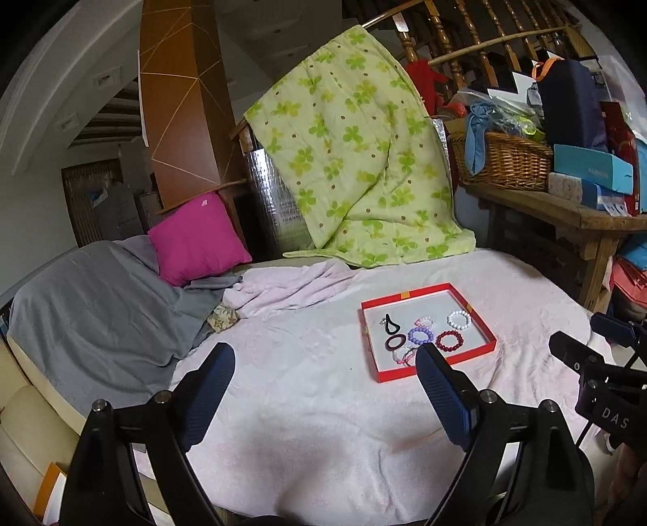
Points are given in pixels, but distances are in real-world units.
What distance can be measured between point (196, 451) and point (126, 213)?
15.081 ft

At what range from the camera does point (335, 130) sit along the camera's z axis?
99.3 centimetres

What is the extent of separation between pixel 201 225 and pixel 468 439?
105.2cm

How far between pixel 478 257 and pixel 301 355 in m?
0.737

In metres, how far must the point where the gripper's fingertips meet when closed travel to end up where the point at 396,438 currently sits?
0.326

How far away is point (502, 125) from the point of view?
0.563 meters

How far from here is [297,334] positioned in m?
0.662

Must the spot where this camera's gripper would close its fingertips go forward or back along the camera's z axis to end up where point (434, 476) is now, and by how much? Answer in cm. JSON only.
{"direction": "forward", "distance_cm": 11.8}

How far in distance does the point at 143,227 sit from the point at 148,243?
3566 millimetres

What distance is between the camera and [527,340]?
0.406 meters

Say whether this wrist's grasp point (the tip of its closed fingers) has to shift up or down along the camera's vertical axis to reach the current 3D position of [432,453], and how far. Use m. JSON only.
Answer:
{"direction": "down", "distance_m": 0.239}

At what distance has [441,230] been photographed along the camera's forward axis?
40.25 inches

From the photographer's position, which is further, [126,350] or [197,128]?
[197,128]

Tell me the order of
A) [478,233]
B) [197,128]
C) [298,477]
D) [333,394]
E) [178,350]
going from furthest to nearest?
[478,233], [197,128], [178,350], [333,394], [298,477]

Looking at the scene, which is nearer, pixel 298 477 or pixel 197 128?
pixel 298 477

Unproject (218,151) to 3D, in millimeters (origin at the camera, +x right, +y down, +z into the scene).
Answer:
(-492, -596, 988)

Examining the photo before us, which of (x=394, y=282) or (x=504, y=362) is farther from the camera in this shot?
(x=394, y=282)

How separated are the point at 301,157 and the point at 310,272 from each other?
60.1 cm

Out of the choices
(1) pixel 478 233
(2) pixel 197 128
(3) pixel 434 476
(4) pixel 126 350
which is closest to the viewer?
(3) pixel 434 476

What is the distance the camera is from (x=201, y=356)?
655mm

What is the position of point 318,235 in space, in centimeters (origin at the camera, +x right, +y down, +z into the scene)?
(-2.4, -19.6, 115.0)

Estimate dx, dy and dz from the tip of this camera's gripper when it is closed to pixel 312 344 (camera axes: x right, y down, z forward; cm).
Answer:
(-2.6, 13.3, 47.4)

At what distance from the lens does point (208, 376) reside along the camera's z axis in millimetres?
85

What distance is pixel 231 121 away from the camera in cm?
112.5

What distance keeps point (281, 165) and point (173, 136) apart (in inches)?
22.79

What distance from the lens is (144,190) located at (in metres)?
3.592

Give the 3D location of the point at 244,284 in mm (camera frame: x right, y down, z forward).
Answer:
(-298, 26, 900)
